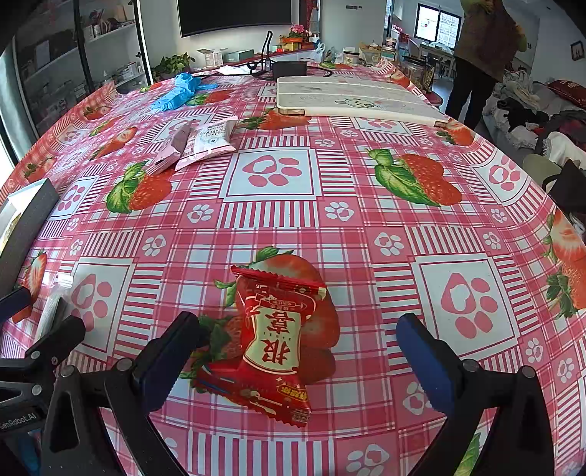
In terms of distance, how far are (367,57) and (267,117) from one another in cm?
121.7

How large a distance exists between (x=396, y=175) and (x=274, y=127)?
0.139 metres

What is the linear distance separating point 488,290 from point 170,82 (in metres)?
0.745

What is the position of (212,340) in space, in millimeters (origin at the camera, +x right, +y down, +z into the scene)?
(-40, 50, 105)

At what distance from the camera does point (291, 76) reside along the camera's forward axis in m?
0.373

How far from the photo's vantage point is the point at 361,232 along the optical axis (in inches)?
5.74

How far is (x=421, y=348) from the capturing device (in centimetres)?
7.7

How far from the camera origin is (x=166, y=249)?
139 mm

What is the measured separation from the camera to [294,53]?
94.81 inches

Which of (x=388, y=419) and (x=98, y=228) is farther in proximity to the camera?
(x=98, y=228)

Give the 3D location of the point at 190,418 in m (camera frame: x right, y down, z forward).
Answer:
(-0.049, 0.083, 0.079)

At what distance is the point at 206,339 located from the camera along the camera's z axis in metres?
0.105

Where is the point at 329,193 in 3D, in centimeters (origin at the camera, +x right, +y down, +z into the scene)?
(2.6, -3.2, 16.8)

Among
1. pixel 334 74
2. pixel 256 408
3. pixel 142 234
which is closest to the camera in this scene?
pixel 256 408

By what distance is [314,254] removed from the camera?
0.447ft

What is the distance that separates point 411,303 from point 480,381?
0.224 feet

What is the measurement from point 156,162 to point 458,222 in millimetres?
260

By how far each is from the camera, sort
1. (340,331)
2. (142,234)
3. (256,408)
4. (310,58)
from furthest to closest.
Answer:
1. (310,58)
2. (142,234)
3. (340,331)
4. (256,408)

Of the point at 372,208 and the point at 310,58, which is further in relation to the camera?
the point at 310,58

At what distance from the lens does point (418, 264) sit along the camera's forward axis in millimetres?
130

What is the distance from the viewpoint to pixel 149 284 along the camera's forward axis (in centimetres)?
12.3

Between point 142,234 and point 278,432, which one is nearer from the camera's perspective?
point 278,432
